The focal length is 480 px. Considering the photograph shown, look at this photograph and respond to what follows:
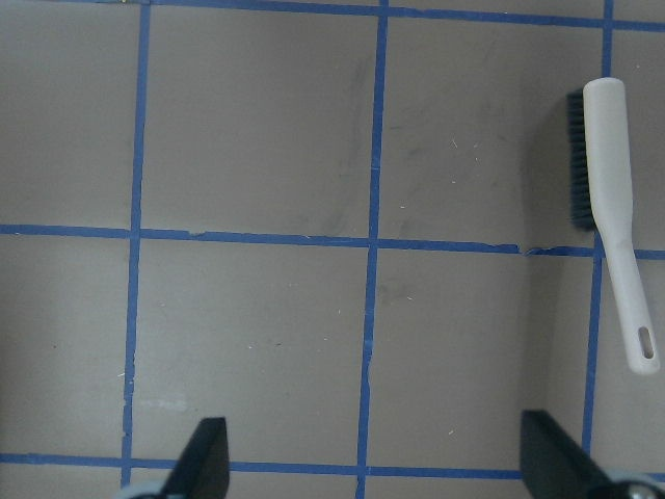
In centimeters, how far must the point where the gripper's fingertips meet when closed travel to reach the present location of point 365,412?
35.8

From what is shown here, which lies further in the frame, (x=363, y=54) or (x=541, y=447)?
(x=363, y=54)

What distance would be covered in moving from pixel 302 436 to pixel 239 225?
8.98 inches

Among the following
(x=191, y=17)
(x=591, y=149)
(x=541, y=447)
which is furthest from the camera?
(x=191, y=17)

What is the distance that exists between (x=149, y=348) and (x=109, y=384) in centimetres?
5.5

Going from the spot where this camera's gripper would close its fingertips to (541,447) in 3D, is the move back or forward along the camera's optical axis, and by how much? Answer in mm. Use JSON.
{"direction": "back", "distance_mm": 31}

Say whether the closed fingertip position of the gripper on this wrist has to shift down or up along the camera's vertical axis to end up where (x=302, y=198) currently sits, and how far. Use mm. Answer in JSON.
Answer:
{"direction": "up", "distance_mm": 112}

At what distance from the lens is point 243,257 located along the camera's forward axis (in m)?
0.49

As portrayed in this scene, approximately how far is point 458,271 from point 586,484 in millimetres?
398

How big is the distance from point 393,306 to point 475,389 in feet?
0.40

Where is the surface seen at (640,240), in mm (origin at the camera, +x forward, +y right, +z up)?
(501, 320, 11)

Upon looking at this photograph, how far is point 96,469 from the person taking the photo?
0.50 metres

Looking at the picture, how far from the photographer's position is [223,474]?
139 millimetres

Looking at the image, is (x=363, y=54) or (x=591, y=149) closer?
(x=591, y=149)

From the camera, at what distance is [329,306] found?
497mm

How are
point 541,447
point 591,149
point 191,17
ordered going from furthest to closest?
point 191,17
point 591,149
point 541,447

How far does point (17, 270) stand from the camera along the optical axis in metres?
0.49

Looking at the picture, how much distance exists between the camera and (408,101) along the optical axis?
49.2 centimetres

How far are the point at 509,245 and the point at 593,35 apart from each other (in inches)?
9.13

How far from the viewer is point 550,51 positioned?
1.618 feet

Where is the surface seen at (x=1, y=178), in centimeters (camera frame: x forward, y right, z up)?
(48.6, -33.7, 7.4)

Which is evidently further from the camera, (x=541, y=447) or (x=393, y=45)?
(x=393, y=45)

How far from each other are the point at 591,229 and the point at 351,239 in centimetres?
24.9

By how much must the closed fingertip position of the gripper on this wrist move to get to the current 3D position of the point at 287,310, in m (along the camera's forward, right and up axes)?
(0.336, -0.060, -0.003)

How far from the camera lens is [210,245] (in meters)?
0.49

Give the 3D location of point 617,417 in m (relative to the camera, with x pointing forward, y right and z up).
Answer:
(0.507, 0.299, -0.175)

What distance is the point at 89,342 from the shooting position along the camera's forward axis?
1.619 ft
